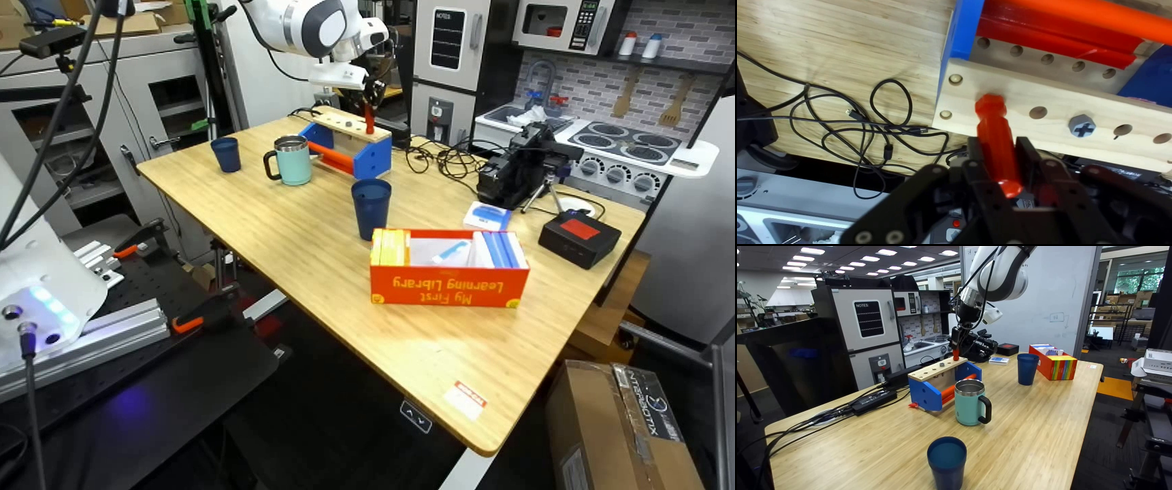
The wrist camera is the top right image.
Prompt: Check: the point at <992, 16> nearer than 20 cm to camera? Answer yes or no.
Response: No.

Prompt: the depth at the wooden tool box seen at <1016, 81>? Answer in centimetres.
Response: Roughly 19.2 cm.

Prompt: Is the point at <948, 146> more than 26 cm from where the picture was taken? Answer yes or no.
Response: Yes.

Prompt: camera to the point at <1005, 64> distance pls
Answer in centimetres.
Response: Roughly 30.6 cm.

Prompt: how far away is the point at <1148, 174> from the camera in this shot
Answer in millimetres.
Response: Roughly 443 mm.

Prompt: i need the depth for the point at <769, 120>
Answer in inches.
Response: Roughly 15.4 in.

